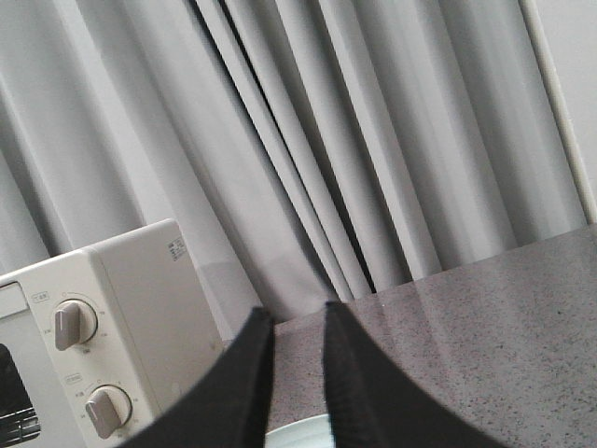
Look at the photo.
lens-to-spot at [532, 17] distance (inches) = 26.0
front-most of the spot at [453, 233], the spot at [67, 408] = spot at [67, 408]
farther from viewpoint the spot at [441, 20] vs the spot at [502, 365] = spot at [441, 20]
the spot at [342, 118] range from camera (inches) = 28.3
the spot at [162, 181] distance from viewpoint (inches) = 27.4
